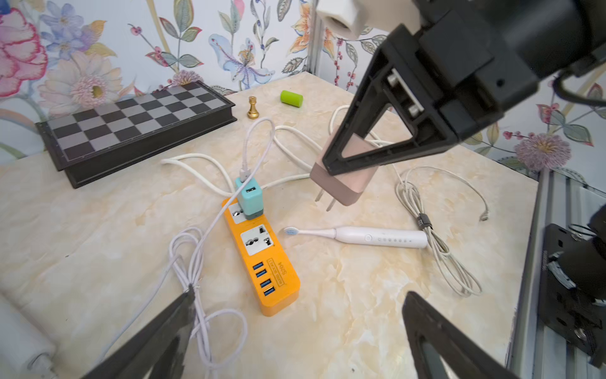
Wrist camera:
Input: the teal adapter located at (250, 199) how wide
a. 3.1 cm
b. 5.5 cm
c. 10.0 cm
d. 1.7 cm
Output: a
Input: When you look at this picture and think about how far things are from the camera, which would you say is nearer, the orange power strip located at (288, 285) or the white electric toothbrush located at (377, 237)?
a. the orange power strip
b. the white electric toothbrush
Output: a
Input: What's the spatial distance between the pink charger adapter located at (344, 183) and the white electric toothbrush located at (377, 237)?
a. 9.6 cm
b. 18.8 cm
Output: b
Input: How much distance lies between the teal adapter located at (250, 199) and the orange power strip located at (288, 285), point to point?
a. 10.5 cm
b. 20.4 cm
Output: a
